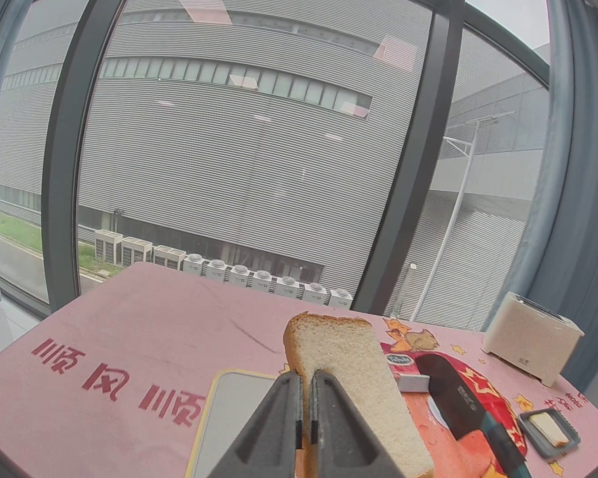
Next, the distance between the spot at (x=423, y=372) and the spot at (x=497, y=142). Report lengths in centimeters. Leave out the unit. Answer: 99.3
What depth does the camera see the spot at (x=255, y=274) at (centimeters)? Leave out the unit. Answer: 95.0
Say whether the spot at (x=423, y=372) is located less than 90 centimeters from the camera that shot this. True or false? Answer: true
How far back from the lens is the spot at (x=446, y=413) (centimeters)? Leave out the unit. Answer: 26.8
Would you say the spot at (x=236, y=306) or the spot at (x=126, y=180) is farther from the camera? Answer: spot at (x=126, y=180)
